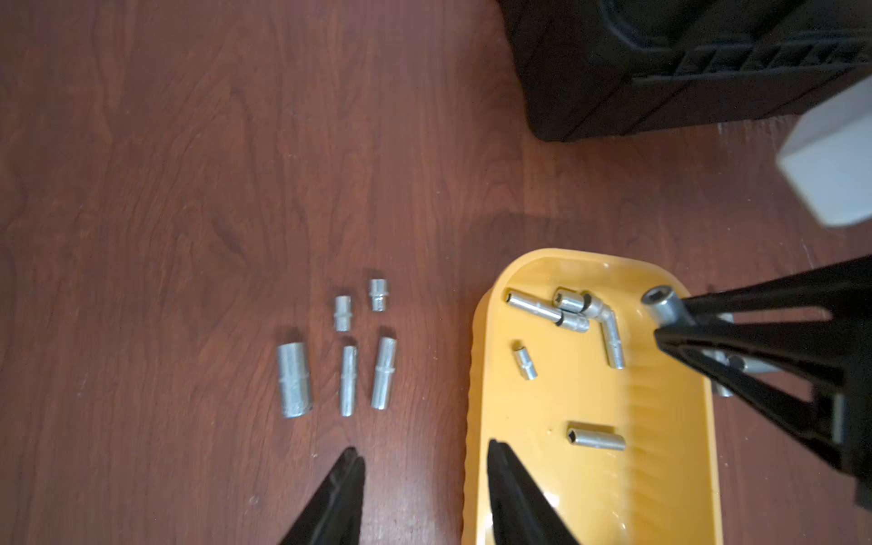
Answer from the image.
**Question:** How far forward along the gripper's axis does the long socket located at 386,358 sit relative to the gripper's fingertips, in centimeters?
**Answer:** 11.6 centimeters

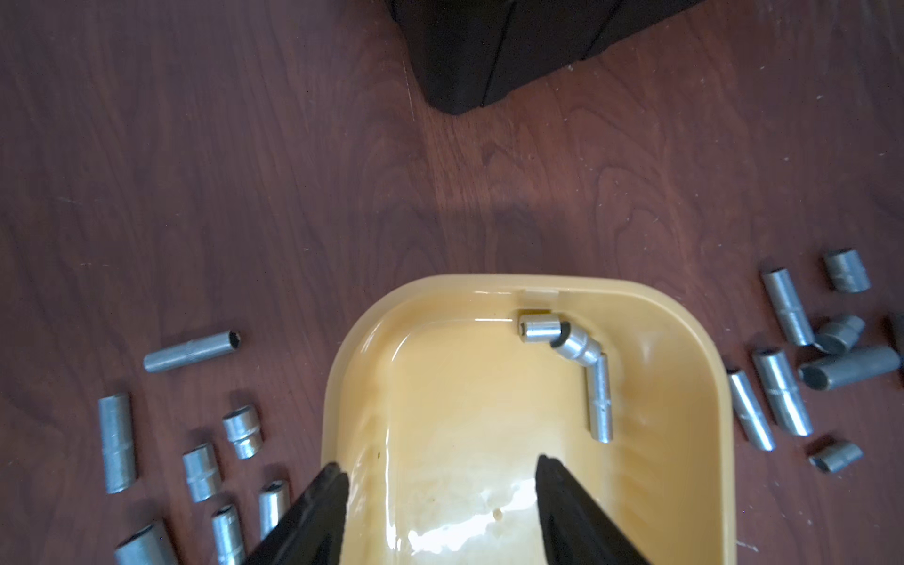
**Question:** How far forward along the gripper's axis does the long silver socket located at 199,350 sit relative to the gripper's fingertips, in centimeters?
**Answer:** 8.1 centimeters

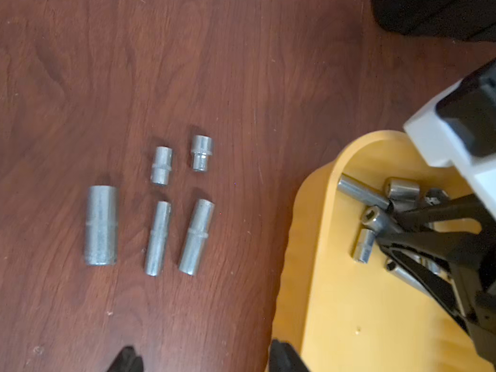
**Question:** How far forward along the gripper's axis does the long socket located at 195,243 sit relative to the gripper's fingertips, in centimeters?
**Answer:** 11.0 centimeters

